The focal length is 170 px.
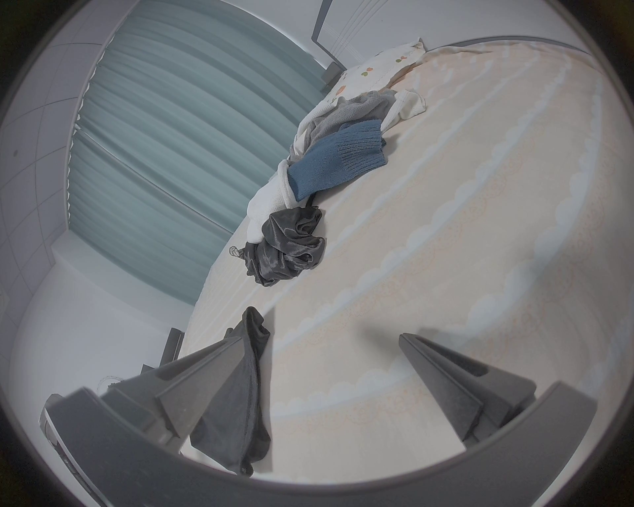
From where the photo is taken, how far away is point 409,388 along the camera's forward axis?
79 millimetres

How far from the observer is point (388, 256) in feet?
0.471

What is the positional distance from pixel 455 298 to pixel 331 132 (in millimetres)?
336

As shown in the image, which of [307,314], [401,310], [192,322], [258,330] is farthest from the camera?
[192,322]

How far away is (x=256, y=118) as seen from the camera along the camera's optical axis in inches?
42.79

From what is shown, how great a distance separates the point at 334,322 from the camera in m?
0.153

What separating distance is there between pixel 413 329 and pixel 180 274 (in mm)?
2607

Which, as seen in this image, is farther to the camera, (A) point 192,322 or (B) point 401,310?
(A) point 192,322

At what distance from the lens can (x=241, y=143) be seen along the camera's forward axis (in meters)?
1.188

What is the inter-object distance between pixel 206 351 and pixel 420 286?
13.4cm

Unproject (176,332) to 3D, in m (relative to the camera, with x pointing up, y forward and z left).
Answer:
(-1.112, 1.864, 1.983)

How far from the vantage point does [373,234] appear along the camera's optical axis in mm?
171

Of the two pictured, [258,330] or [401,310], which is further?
[258,330]

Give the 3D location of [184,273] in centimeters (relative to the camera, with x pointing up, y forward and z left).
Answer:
(-24.9, 188.9, 172.3)

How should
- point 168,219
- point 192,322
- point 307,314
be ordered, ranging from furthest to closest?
point 168,219, point 192,322, point 307,314

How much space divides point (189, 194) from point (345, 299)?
1820mm

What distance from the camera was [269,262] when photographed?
0.821 ft

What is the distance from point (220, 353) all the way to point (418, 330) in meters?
0.115

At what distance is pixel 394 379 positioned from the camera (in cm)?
9.0

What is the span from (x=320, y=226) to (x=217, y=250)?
1895mm

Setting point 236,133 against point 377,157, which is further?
point 236,133

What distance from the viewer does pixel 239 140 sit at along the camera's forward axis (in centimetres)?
117.1

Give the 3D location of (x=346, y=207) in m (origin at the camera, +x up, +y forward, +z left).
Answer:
(0.066, 0.235, -0.043)
